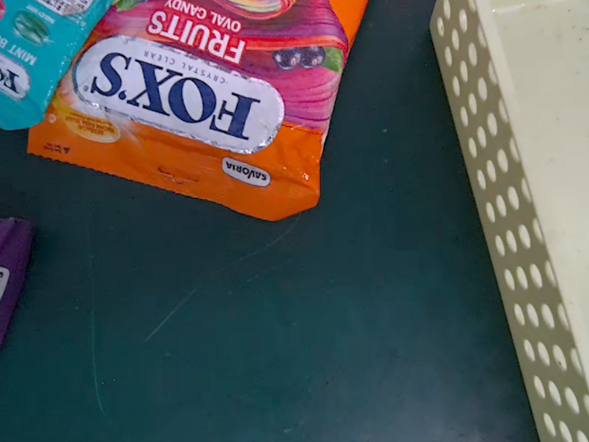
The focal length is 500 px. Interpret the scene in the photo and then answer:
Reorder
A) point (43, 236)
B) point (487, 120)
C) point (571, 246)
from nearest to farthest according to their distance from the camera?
1. point (487, 120)
2. point (571, 246)
3. point (43, 236)

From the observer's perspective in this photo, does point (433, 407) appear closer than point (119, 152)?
Yes

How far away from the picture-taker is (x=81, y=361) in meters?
0.24

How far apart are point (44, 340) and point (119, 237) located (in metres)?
0.05

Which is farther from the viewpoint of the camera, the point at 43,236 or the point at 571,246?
the point at 43,236

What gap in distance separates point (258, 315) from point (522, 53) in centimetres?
18.1

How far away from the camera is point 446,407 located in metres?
0.23

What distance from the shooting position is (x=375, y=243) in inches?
9.52

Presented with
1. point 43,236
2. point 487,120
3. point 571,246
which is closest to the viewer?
point 487,120

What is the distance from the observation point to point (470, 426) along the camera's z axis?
0.23m

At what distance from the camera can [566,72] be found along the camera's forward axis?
24.0 cm

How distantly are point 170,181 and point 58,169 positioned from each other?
55 millimetres

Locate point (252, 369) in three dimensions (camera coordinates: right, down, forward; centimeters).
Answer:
(-1.7, 6.3, 23.7)

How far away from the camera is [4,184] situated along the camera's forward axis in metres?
0.26

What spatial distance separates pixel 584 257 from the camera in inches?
8.91

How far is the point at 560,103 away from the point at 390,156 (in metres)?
0.09

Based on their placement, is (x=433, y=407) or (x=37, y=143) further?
(x=37, y=143)

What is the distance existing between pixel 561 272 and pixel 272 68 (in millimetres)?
153

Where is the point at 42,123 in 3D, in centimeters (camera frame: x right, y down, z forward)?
(-11.4, -4.3, 25.0)

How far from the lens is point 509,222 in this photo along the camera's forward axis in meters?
0.19

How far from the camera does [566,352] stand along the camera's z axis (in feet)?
0.54

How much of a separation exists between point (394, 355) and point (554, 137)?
129 mm

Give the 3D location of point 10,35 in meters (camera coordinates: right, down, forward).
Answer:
(-0.124, -0.078, 0.243)
